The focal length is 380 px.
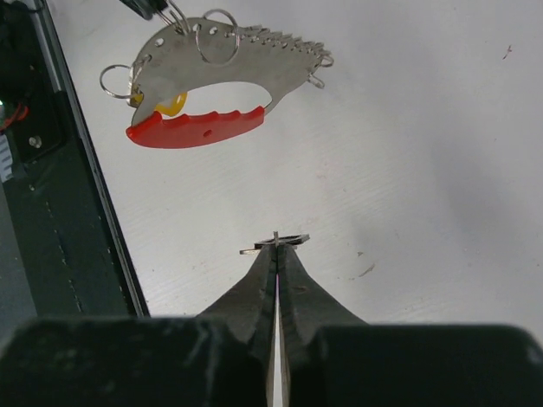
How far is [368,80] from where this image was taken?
334 mm

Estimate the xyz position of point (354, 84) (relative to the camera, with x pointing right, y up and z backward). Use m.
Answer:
(0.076, 0.108, -0.339)

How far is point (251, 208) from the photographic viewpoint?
14.50 inches

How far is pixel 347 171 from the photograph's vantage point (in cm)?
33.8

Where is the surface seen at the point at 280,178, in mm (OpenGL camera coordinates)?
(9, 24, -359)

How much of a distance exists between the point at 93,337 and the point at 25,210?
52.2 cm

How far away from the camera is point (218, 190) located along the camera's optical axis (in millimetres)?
381

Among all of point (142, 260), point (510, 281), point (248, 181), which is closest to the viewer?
point (510, 281)

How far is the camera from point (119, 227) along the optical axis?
0.428 m

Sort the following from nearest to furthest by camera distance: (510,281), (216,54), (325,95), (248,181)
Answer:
(216,54), (510,281), (325,95), (248,181)

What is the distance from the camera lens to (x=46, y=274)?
45.3 centimetres

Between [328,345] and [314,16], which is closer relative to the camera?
[328,345]

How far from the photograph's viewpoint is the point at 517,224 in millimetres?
293

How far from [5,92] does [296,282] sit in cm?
49.1

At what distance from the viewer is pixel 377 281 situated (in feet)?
1.072

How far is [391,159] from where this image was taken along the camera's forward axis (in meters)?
0.326

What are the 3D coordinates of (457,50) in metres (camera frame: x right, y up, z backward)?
(0.157, 0.129, -0.311)

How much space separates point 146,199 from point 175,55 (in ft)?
0.870

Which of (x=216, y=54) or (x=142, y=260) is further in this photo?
(x=142, y=260)

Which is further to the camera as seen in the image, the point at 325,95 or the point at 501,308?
the point at 325,95

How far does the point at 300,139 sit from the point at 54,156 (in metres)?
0.306

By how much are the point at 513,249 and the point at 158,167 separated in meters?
0.344

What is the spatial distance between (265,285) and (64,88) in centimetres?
46.2
